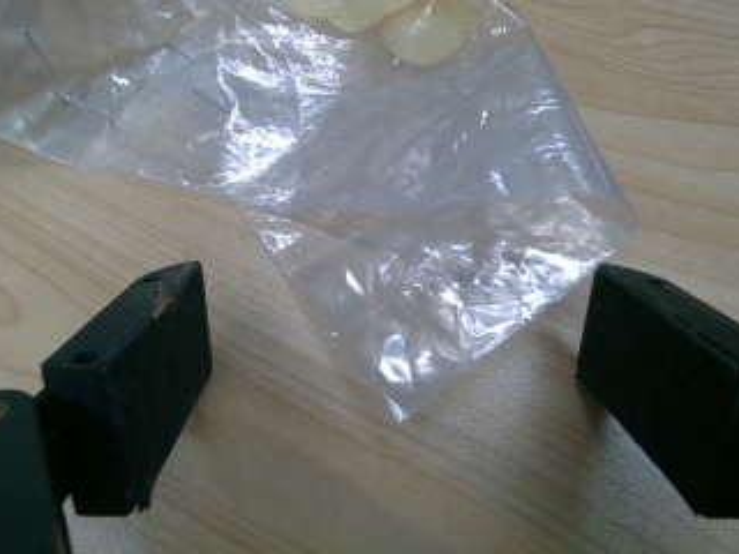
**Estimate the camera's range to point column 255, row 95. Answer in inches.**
5.4 inches

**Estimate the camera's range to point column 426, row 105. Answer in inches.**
5.4 inches

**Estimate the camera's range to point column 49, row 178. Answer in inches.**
4.8 inches

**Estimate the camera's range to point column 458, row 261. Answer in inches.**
4.5 inches

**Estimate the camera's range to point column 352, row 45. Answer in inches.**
5.8 inches

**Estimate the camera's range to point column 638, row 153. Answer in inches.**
5.2 inches

